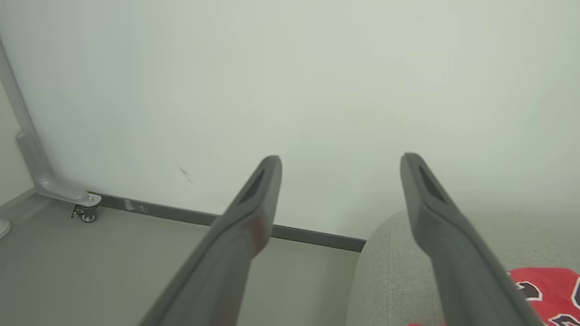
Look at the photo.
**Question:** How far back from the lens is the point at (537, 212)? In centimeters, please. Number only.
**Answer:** 58.5

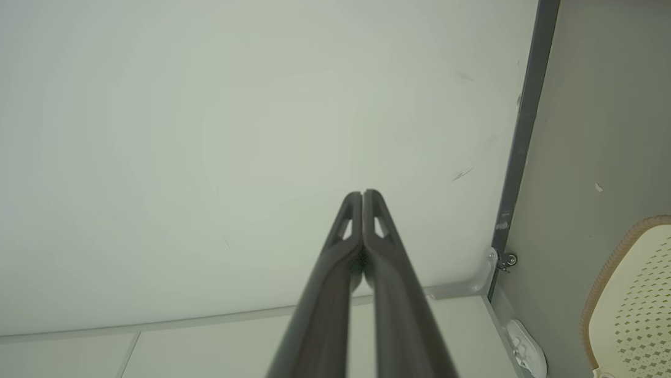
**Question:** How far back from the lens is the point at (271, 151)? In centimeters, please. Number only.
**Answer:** 72.0

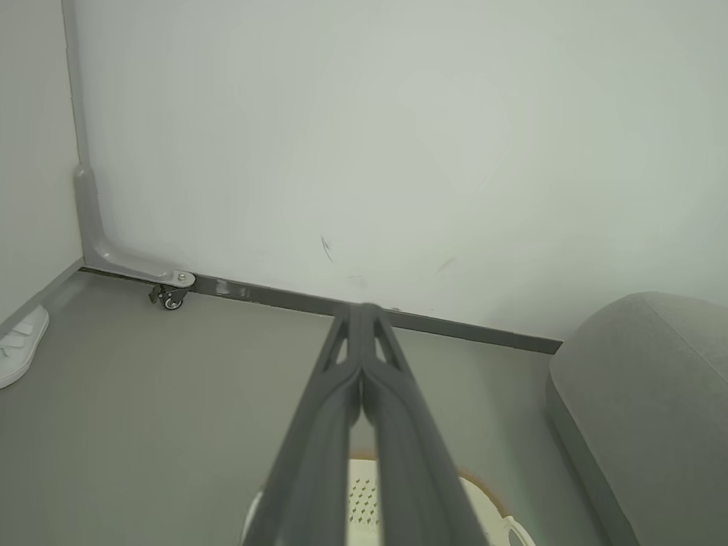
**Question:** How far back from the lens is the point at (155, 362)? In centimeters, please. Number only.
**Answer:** 63.5

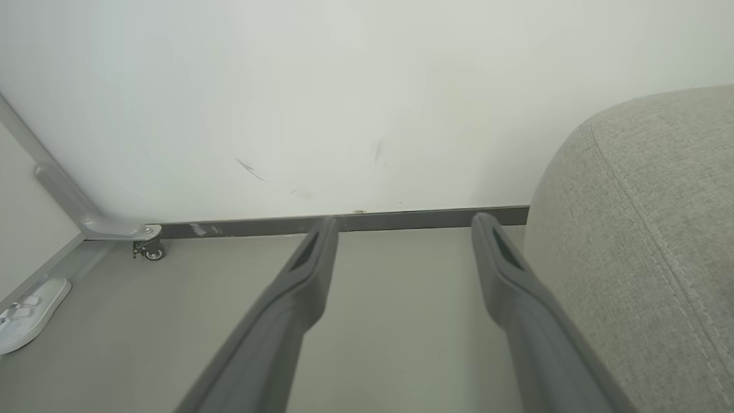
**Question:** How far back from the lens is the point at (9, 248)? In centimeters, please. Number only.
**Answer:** 66.0

